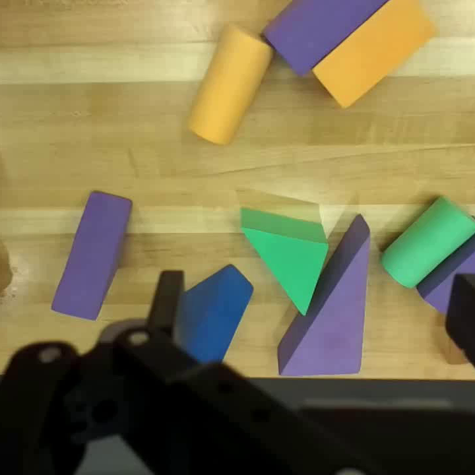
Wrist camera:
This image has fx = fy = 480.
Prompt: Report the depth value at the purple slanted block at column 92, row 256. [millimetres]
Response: 395 millimetres

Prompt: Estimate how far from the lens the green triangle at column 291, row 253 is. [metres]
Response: 0.393 metres

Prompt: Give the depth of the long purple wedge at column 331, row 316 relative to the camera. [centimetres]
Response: 41.9 centimetres

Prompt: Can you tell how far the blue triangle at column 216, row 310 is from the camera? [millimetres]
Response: 412 millimetres

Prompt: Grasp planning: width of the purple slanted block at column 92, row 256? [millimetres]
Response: 40 millimetres

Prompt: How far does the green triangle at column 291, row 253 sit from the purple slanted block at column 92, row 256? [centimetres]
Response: 16.2 centimetres

